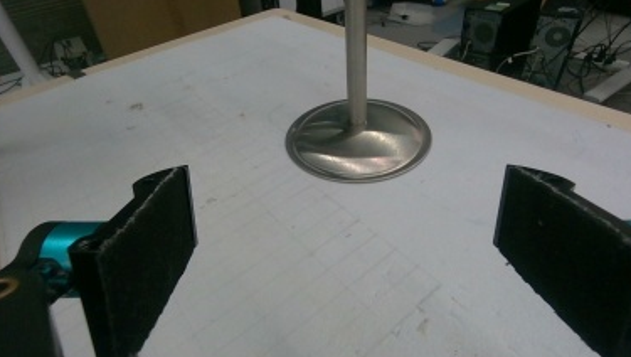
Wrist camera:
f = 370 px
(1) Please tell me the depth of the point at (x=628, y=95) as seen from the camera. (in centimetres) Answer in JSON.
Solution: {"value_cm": 152.3}
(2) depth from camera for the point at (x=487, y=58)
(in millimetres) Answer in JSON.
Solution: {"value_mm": 1604}
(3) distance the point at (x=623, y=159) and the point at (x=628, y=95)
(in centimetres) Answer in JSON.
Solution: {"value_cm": 160.6}
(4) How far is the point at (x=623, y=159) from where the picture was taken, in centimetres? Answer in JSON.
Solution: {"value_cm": 32.5}
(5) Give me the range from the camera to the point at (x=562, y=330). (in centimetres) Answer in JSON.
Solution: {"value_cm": 21.2}
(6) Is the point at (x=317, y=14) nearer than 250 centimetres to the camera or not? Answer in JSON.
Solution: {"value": true}
